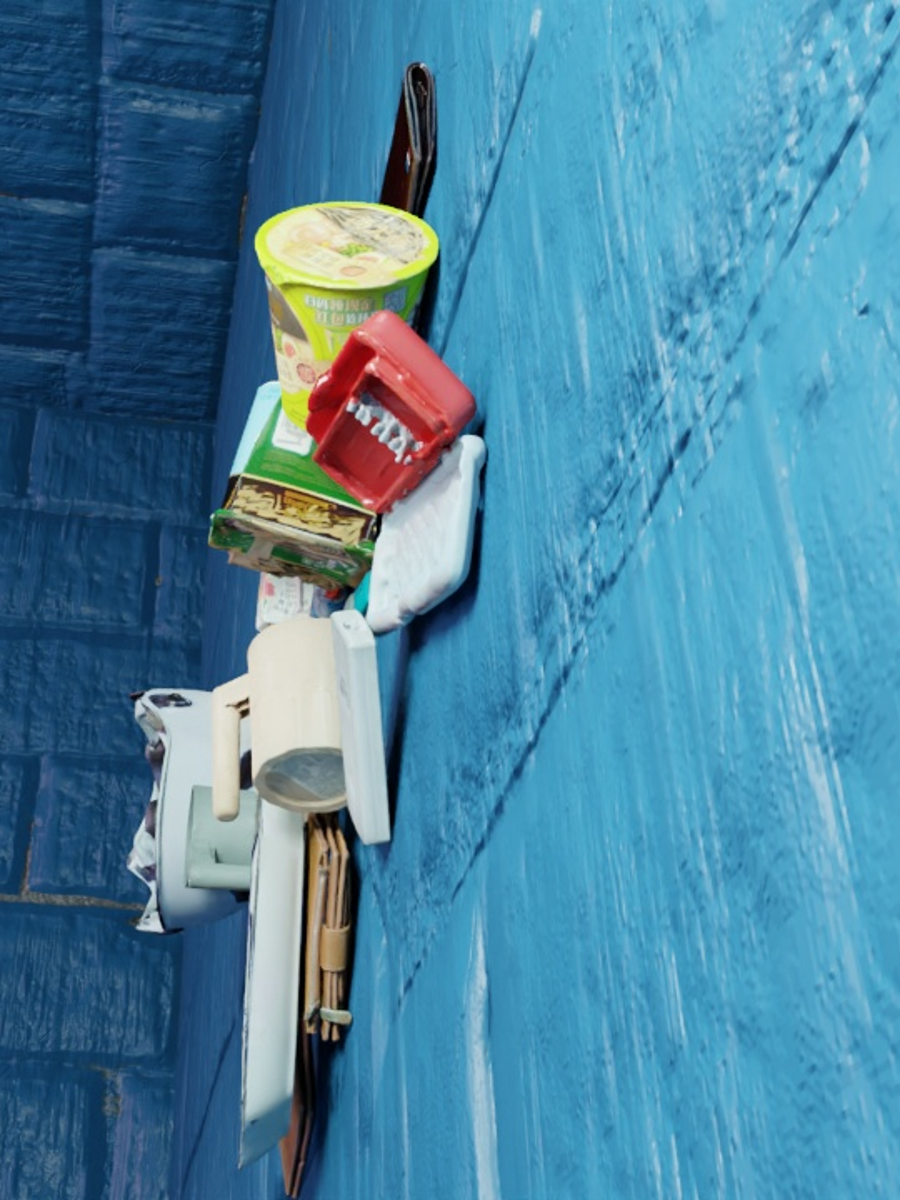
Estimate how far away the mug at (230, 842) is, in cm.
123.5
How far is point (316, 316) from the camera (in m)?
0.912
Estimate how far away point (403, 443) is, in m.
0.798
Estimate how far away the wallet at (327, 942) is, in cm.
103.1
